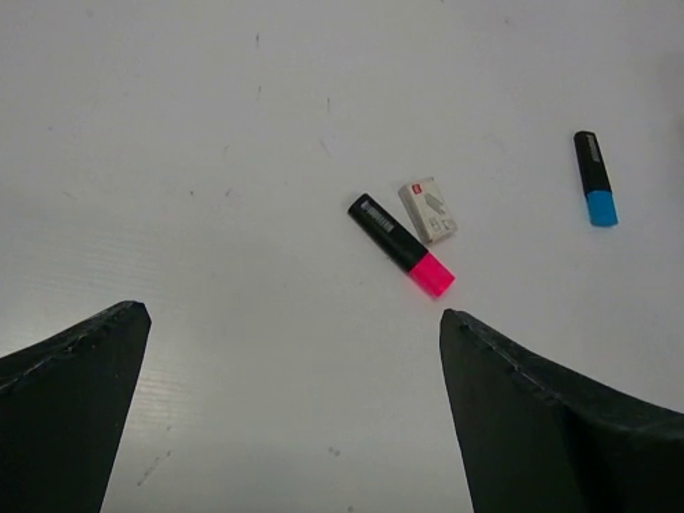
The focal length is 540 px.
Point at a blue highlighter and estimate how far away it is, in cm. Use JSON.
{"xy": [593, 170], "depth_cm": 54.4}
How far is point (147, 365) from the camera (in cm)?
37.1
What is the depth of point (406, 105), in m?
0.517
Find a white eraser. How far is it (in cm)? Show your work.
Location: (433, 221)
Edge pixels: (413, 181), (442, 238)
Apparent span = sqrt((442 - 413)^2 + (238 - 181)^2) = 64 px
Physical span ≈ 5.5 cm
Depth = focal length * physical span / apparent span = 540 * 5.5 / 64 = 46.4 cm
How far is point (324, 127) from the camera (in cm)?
48.0
